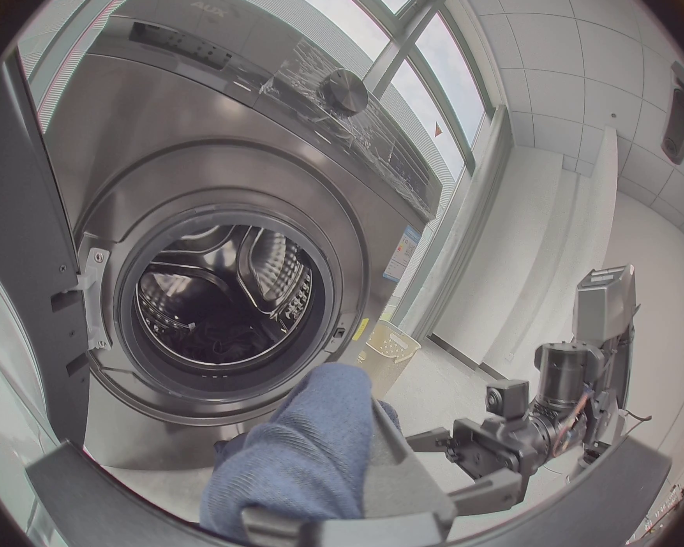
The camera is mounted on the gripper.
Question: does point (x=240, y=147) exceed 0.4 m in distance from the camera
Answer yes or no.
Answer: no

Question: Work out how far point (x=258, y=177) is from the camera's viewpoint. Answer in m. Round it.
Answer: 0.2 m

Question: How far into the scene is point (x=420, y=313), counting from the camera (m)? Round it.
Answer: 1.8 m

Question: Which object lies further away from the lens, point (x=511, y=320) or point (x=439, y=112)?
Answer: point (x=511, y=320)

